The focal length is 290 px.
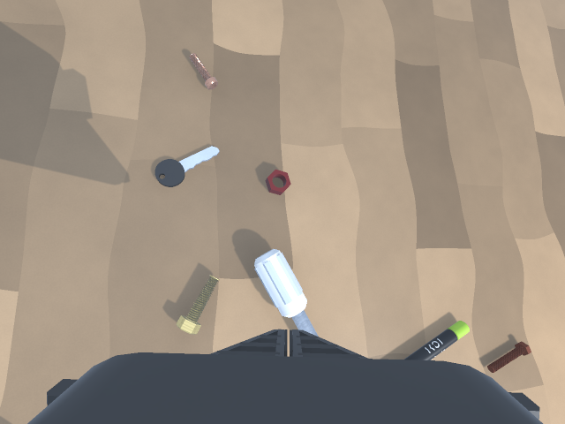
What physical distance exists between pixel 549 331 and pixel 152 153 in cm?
36.7

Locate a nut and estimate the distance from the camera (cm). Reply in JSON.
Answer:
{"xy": [281, 176], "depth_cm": 22.3}

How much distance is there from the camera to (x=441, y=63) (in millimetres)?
297

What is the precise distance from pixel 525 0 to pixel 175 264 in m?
0.490

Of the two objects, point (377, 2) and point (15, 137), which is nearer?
point (15, 137)

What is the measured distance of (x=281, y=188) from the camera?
217 mm

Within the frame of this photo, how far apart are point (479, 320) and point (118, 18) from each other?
0.374 meters

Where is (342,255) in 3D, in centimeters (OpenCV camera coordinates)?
(4.6, 3.4, 22.8)

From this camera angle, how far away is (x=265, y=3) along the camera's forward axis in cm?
25.7

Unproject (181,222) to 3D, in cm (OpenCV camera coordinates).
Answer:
(-7.0, 0.7, 20.3)

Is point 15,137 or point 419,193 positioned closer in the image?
point 15,137

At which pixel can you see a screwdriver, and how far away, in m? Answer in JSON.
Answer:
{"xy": [283, 288], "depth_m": 0.191}

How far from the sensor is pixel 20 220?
0.180 meters

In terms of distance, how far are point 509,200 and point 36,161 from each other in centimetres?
38.8

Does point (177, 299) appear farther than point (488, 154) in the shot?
No

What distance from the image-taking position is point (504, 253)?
269 millimetres

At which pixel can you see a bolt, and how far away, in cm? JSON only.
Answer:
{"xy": [197, 308], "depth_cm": 18.7}

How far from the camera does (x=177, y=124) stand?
21.6 cm

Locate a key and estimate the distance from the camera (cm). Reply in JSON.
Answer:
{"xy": [181, 167], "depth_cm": 20.7}

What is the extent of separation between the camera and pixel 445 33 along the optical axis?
0.307 meters

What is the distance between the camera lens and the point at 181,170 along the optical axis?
0.679 feet
